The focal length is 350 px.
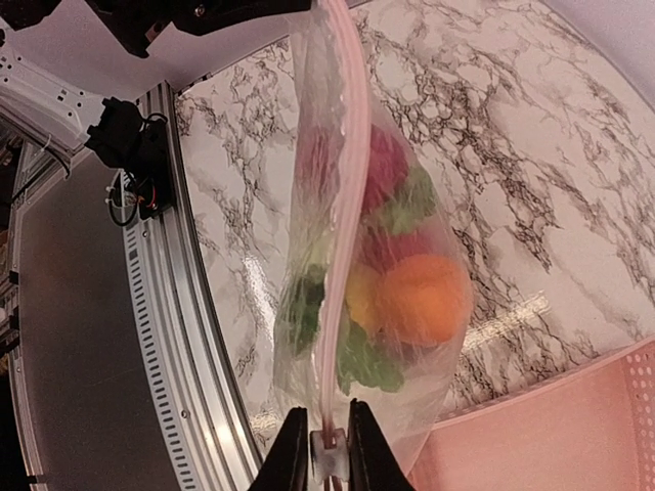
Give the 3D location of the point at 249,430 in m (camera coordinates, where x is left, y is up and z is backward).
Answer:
(0.082, -0.221, -0.372)

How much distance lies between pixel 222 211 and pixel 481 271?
0.342m

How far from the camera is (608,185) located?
337 mm

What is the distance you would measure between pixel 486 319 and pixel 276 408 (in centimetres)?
25.0

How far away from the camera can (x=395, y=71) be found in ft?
1.561

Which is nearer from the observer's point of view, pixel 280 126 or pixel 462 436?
pixel 462 436

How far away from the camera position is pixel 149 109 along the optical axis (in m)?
0.613

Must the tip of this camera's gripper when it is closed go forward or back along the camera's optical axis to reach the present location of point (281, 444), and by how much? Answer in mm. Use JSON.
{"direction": "back", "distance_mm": 22}

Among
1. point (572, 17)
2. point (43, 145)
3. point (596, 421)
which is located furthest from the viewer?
point (43, 145)

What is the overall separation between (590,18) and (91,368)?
100.9 cm

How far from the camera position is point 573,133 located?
370 millimetres

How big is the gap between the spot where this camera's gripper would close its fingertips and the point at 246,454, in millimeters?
345

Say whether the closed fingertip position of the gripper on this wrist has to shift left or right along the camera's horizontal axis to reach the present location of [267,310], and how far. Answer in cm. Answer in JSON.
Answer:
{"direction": "left", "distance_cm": 6.2}

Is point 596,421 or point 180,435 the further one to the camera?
point 180,435

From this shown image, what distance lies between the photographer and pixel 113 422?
422 mm

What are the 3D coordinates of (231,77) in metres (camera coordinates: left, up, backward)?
(0.156, 0.296, -0.573)

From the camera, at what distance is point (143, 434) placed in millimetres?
404

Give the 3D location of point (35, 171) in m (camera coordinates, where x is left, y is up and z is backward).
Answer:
(0.758, 0.191, -0.719)

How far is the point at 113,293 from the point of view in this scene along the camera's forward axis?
19.40 inches

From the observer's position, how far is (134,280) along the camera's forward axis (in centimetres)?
48.7

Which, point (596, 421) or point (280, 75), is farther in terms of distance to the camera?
point (280, 75)

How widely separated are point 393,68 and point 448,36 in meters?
0.117

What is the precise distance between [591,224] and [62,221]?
0.893m

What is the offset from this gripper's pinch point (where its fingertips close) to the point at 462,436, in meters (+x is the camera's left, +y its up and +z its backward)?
(-0.147, -0.148, -0.214)

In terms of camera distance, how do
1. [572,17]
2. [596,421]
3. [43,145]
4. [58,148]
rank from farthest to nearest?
[58,148]
[43,145]
[572,17]
[596,421]

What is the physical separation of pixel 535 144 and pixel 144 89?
0.721 meters

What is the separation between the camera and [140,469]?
1.272 ft
